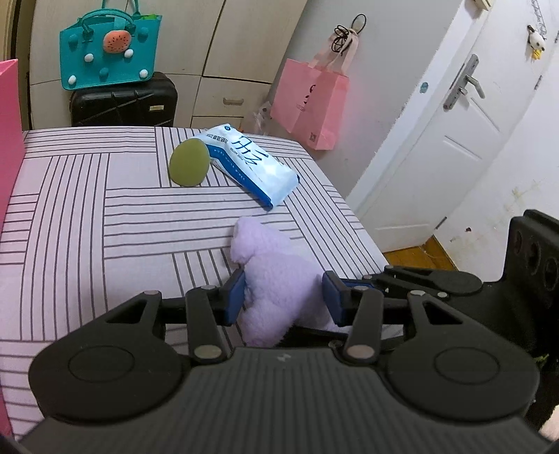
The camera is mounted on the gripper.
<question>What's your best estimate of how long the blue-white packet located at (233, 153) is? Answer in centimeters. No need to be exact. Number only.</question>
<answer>11</answer>
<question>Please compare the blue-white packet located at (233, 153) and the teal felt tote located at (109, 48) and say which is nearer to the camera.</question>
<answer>blue-white packet</answer>
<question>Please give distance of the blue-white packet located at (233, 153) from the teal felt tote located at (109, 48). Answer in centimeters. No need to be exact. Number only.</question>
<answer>59</answer>
